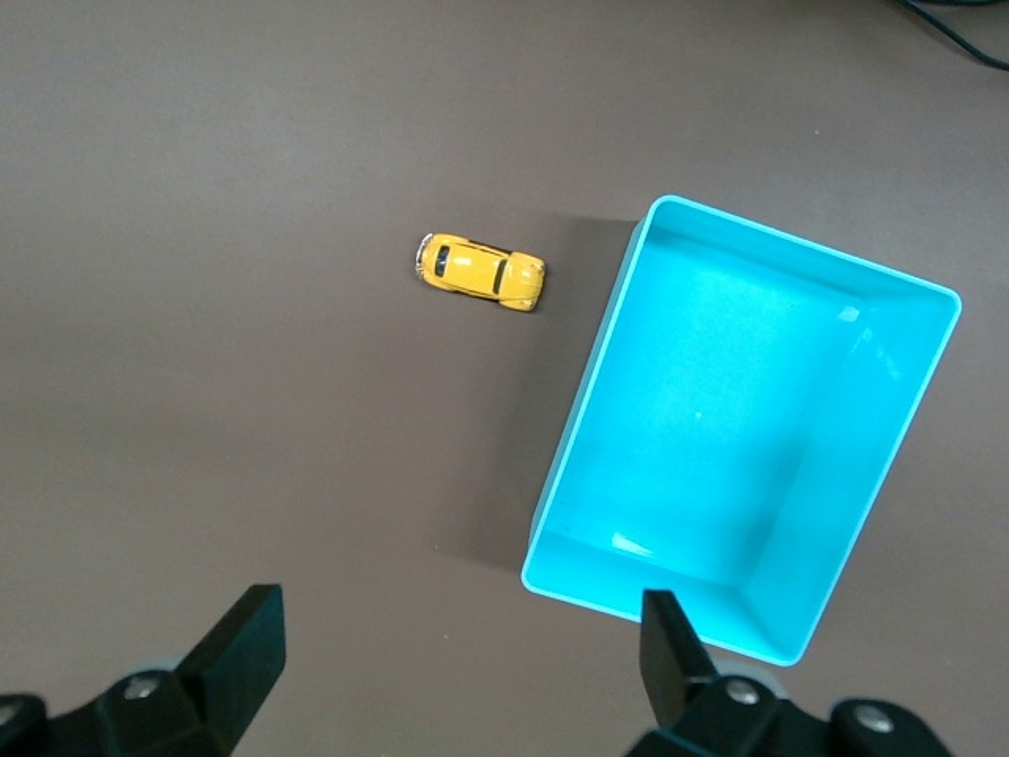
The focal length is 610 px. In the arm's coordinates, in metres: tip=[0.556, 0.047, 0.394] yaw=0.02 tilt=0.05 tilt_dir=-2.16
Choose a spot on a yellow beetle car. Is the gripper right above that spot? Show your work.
Yellow beetle car: at (453, 264)
Going straight down, the gripper lands at: (504, 377)
Offset right in the picture ≈ -0.041 m
Offset up in the picture ≈ 0.102 m
Picture right, in the arm's axes = (cos(yaw), sin(yaw)) = (cos(0.02), sin(0.02)) = (1.000, 0.020)
Picture up, in the arm's axes = (-sin(yaw), cos(yaw)) = (-0.020, 1.000)
Move = offset right × picture right + offset up × picture up = -0.041 × (1.000, 0.020) + 0.102 × (-0.020, 1.000) = (-0.043, 0.101) m
New position = tip + move = (0.556, 0.047) + (-0.043, 0.101) = (0.513, 0.148) m
Distance to move = √((-0.043)² + 0.101²) = 0.110 m
Lined up (within 0.02 m)? 0.110 ≥ 0.02, so no
